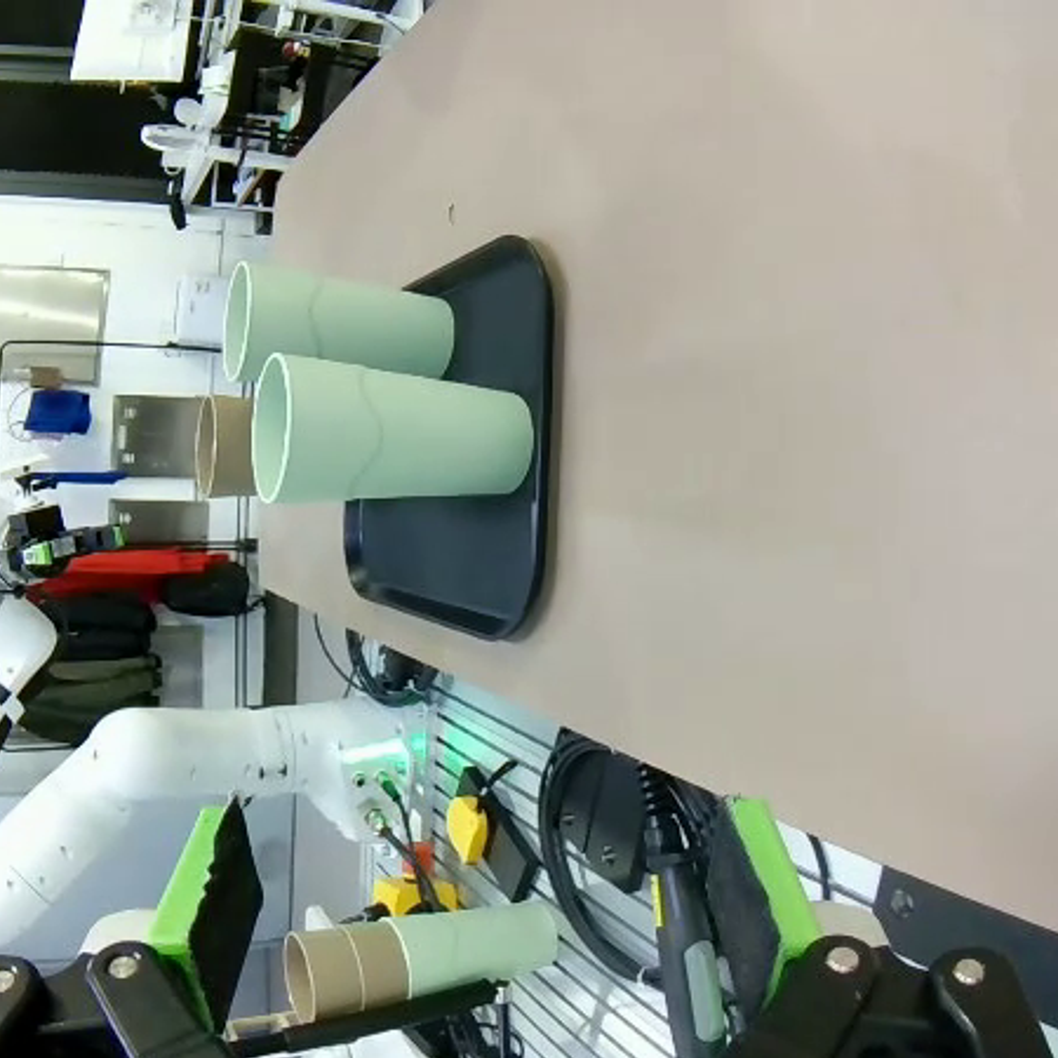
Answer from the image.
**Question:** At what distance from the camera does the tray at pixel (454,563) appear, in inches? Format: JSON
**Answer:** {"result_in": 24}

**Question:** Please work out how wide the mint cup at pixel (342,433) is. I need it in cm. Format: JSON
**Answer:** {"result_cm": 7}

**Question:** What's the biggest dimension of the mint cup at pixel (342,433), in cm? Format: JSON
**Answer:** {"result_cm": 17}

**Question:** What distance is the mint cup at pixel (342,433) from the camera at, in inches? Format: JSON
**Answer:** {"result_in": 18}

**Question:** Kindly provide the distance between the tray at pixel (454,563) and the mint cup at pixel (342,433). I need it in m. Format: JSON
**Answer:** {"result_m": 0.18}

